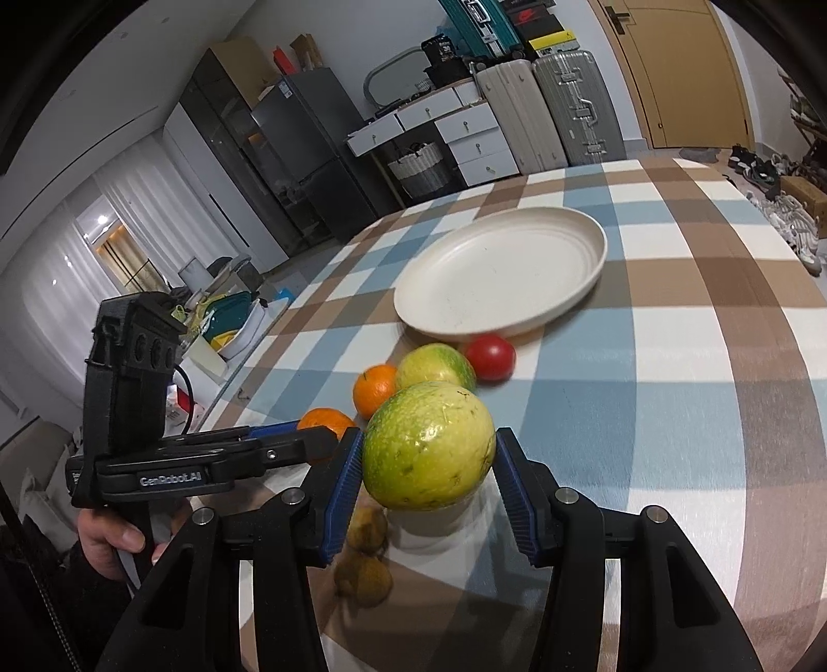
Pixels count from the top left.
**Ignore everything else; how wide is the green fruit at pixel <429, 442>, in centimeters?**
4.7 centimeters.

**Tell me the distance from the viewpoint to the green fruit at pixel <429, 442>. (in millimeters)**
100 millimeters.

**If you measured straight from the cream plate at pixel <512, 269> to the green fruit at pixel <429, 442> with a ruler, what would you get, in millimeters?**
228 millimeters.

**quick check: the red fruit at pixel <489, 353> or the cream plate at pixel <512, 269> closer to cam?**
The red fruit.

